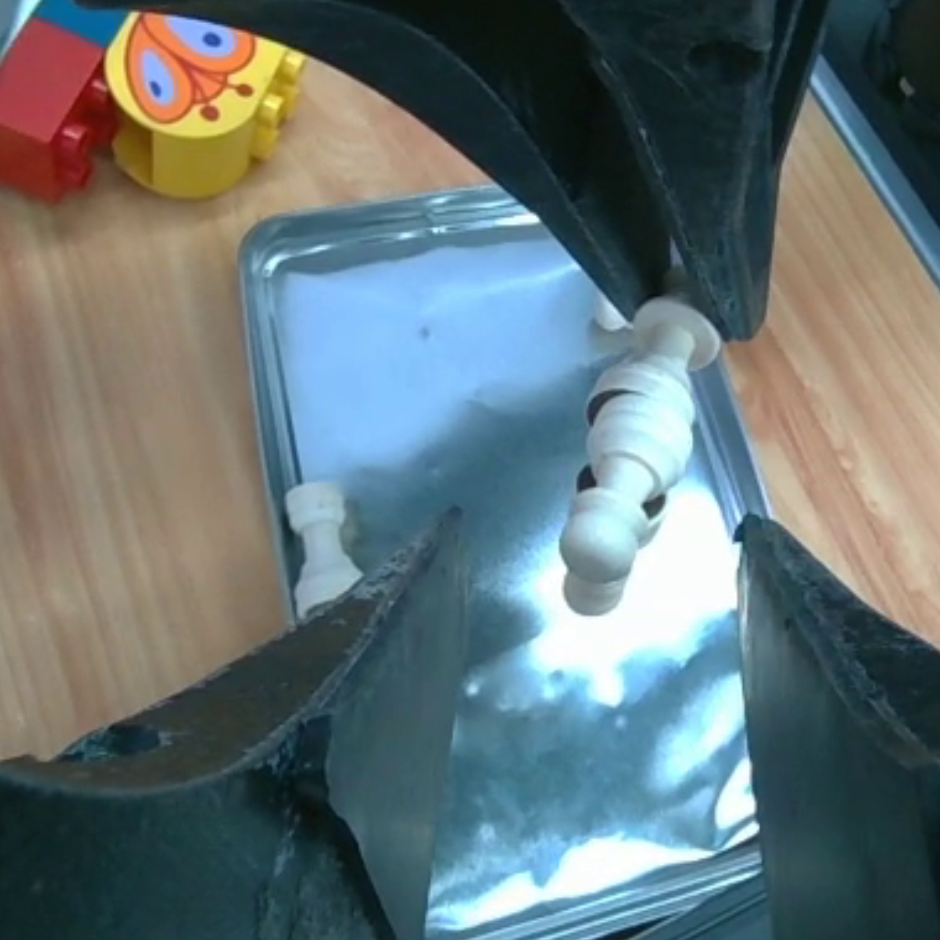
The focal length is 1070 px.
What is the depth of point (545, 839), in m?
0.245
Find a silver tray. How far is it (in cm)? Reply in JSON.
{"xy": [429, 347], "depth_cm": 29.2}
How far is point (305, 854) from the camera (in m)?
0.065
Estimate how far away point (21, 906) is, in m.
0.040
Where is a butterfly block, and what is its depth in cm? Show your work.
Position in the image: (204, 80)
Edges: (113, 90), (278, 131)
Apparent size = sqrt((278 - 113)^2 + (131 - 90)^2) = 170 px
True size ≈ 4.2 cm
Depth = focal length * true size / apparent size = 1070 * 4.2 / 170 = 26.4 cm
